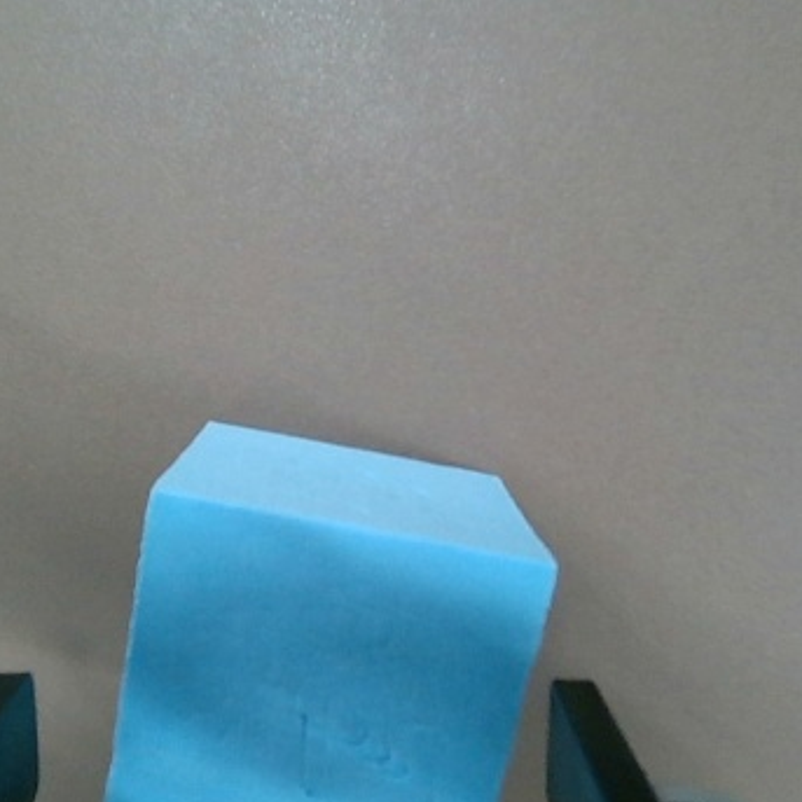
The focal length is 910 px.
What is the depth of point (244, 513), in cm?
12.9
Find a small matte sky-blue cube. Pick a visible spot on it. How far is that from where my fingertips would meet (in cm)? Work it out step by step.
Where the fingertips would meet: pixel (301, 700), depth ~ 16.4 cm
Small matte sky-blue cube: pixel (342, 602), depth ~ 13.0 cm
Ahead = object depth - fingertip depth = 13.0 - 16.4 = -3.4 cm
Right of the fingertips ~ 0.8 cm
Down from the fingertips ~ -2.6 cm
Distance = sqrt(ahead**2 + right**2 + down**2) = sqrt((-3.4)**2 + 0.8**2 + (-2.6)**2) = 4.4 cm
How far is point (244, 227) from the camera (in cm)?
18.9
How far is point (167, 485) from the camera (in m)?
0.13
